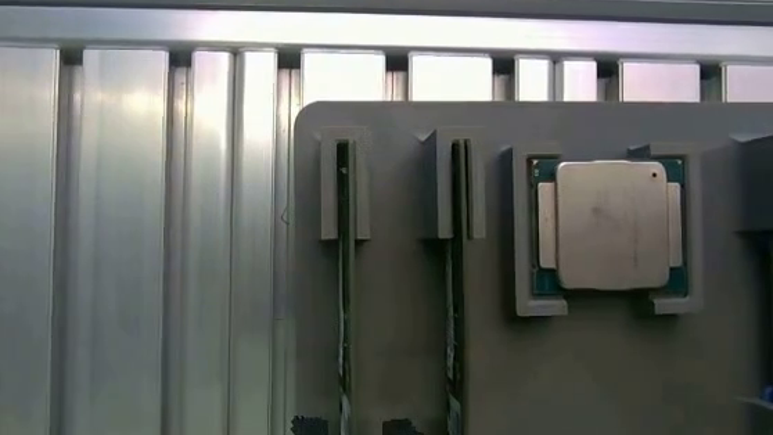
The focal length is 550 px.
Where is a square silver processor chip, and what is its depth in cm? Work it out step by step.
Location: (611, 205)
Edge pixels: (612, 161), (612, 290)
Size in pixels = 290 - 161 = 129 px
Real size ~ 4.3 cm
Depth = focal length * real size / size in pixels = 550 * 4.3 / 129 = 18.3 cm
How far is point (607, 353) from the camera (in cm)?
19.2
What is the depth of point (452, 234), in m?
0.170
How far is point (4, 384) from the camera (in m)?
0.195
